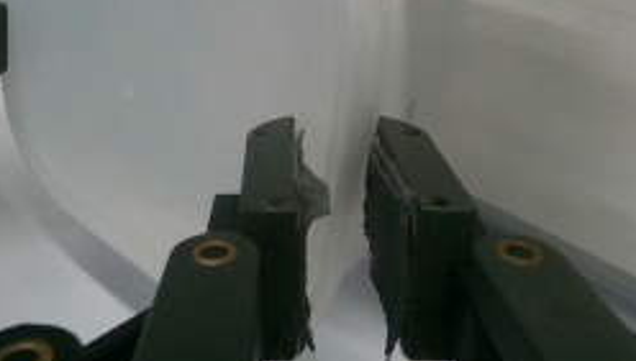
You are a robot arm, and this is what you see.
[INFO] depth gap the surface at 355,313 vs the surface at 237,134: 5.7 cm
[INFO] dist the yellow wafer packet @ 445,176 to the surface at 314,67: Not found
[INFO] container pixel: 167,32
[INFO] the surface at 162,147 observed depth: 16.0 cm
